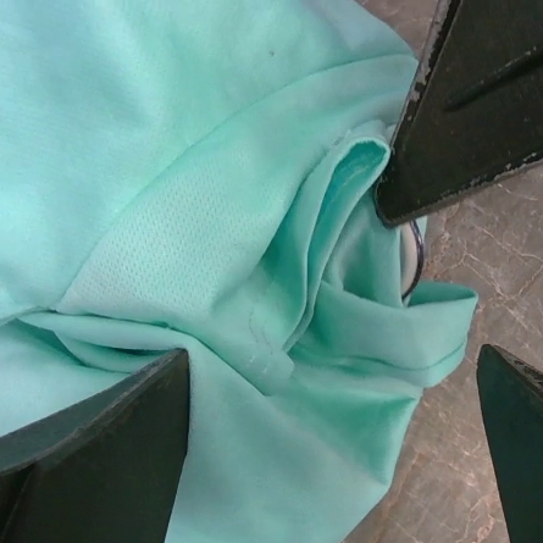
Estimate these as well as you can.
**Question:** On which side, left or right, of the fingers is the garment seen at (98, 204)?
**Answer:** left

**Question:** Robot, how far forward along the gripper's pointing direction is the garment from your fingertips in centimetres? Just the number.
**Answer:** 3.1

